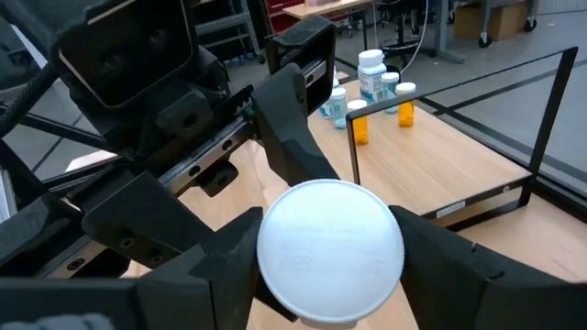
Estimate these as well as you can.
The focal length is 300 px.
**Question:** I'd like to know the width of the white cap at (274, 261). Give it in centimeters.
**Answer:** 4.4cm

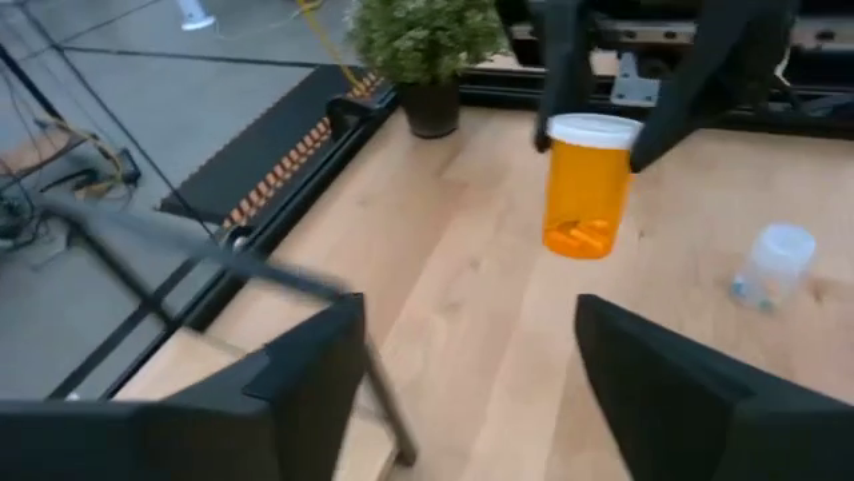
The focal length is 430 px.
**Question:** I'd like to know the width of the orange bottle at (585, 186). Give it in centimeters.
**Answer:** 3.8cm

